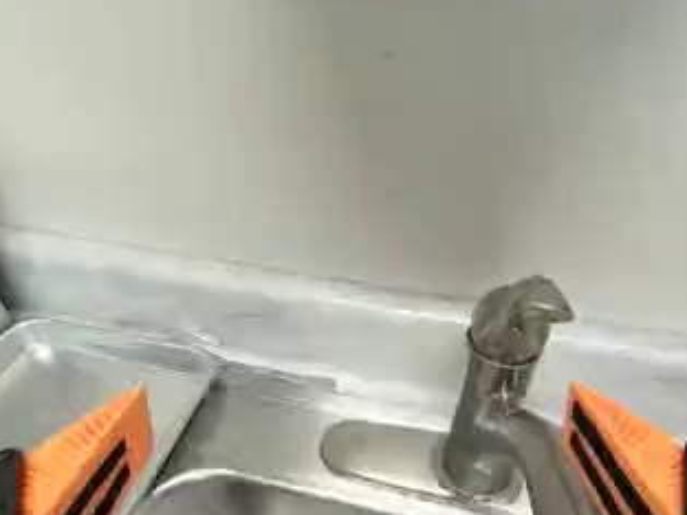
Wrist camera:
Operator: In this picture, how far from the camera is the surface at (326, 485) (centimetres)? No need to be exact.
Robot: 43 centimetres
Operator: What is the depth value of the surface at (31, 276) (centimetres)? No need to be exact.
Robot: 55 centimetres
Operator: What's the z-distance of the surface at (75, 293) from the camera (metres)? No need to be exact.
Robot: 0.55 metres
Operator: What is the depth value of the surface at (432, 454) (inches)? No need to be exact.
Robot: 17 inches
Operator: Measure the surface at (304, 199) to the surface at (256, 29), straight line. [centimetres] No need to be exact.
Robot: 13 centimetres
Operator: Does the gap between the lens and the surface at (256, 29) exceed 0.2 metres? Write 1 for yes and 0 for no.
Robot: 1
